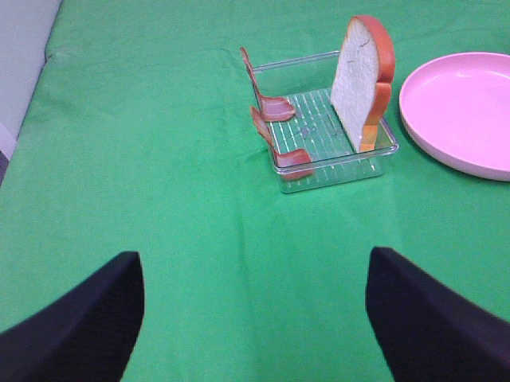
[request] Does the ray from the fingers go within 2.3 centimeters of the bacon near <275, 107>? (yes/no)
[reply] no
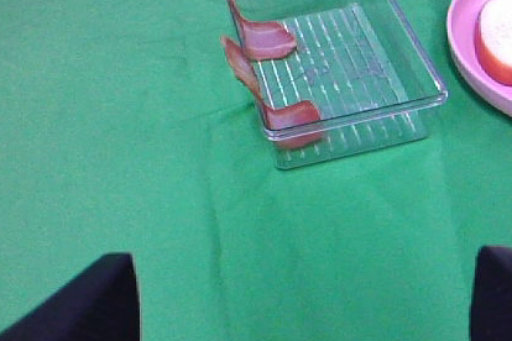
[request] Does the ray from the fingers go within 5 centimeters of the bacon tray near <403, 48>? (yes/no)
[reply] no
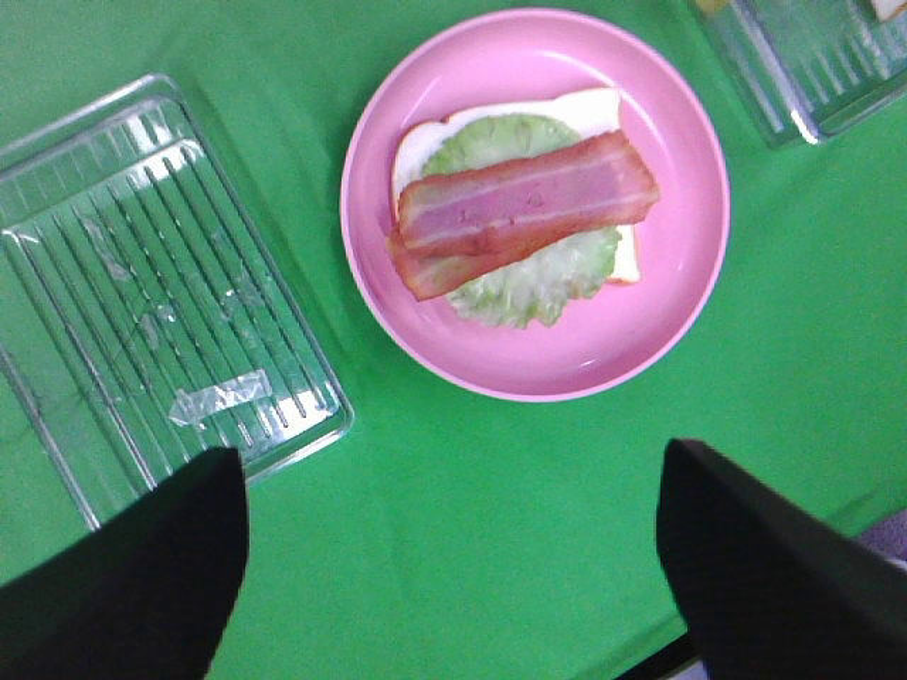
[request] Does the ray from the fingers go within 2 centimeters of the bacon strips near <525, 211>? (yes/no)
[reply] no
